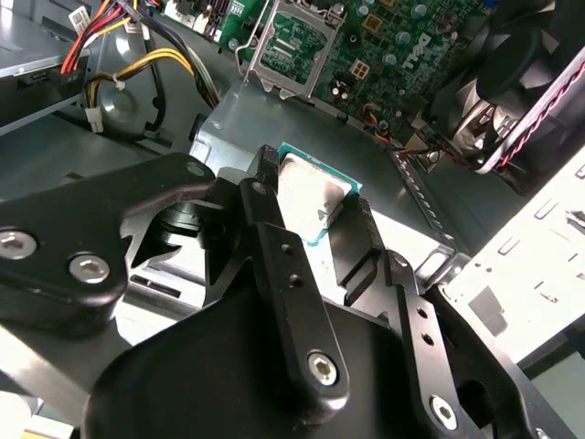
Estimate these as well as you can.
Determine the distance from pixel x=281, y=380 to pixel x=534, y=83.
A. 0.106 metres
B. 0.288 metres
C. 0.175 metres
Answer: C.
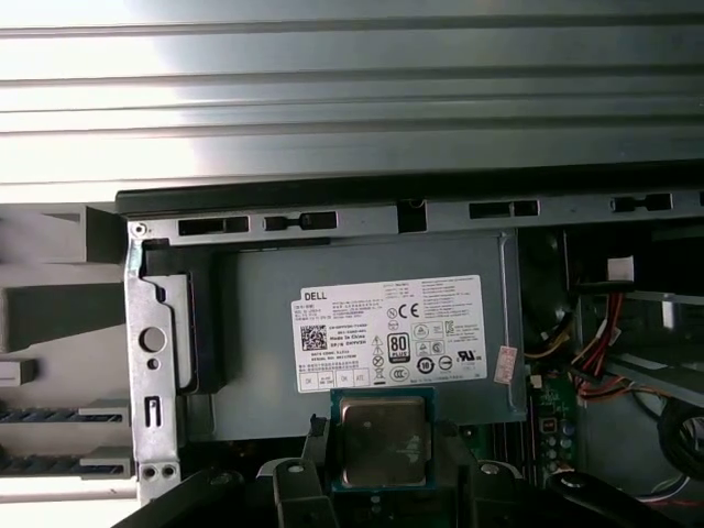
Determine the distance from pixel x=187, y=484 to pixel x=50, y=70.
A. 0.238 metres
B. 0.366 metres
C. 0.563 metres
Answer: B.
